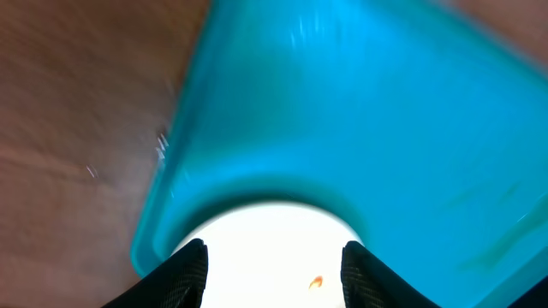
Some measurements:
- sensor-to-point at column 493, row 26 distance (centimeters): 18.0
- the point at column 503, row 198 depth (centimeters): 25.0
- farther from camera (the point at column 348, row 97 vs the point at column 308, row 271): point at column 308, row 271
- the point at column 501, row 83 or the point at column 213, row 38 farther away: point at column 501, row 83
